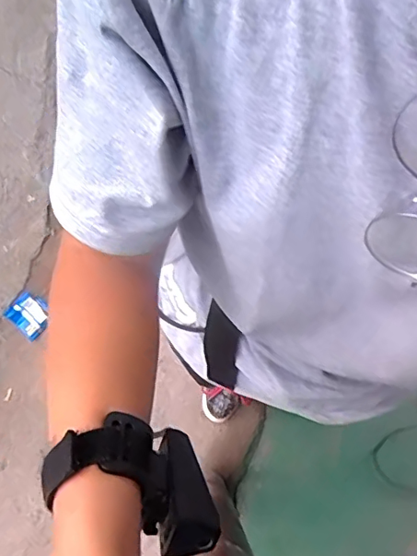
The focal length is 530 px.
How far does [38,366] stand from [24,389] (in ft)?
0.243

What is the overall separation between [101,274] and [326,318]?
0.518 feet

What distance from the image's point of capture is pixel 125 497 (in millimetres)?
261

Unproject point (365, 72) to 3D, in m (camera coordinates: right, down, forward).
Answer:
(0.065, -0.084, 0.218)

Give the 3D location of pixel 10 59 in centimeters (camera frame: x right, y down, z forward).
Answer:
(-63.6, -70.1, 170.1)

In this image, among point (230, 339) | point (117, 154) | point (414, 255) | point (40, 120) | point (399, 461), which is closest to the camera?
point (414, 255)

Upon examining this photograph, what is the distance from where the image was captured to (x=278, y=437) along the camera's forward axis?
146.0 cm

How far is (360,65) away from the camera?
217mm

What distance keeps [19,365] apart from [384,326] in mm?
1398

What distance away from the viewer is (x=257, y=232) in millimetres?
314

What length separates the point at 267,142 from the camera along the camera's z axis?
0.894 feet

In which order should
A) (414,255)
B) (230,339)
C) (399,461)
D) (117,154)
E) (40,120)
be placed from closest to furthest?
(414,255)
(117,154)
(230,339)
(399,461)
(40,120)

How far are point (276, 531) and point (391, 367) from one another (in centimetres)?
114.5

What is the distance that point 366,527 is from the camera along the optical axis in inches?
53.11

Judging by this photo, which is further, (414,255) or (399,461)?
(399,461)

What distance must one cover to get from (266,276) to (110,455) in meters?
0.146

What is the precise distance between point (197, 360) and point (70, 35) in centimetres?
37.9

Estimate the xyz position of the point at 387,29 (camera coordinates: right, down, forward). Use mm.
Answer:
(70, -96, 206)

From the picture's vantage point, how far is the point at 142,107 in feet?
0.907

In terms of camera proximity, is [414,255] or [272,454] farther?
[272,454]

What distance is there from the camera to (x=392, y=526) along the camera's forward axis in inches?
53.16

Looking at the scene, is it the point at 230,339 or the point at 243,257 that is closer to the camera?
the point at 243,257

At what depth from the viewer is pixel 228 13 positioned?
0.784 ft
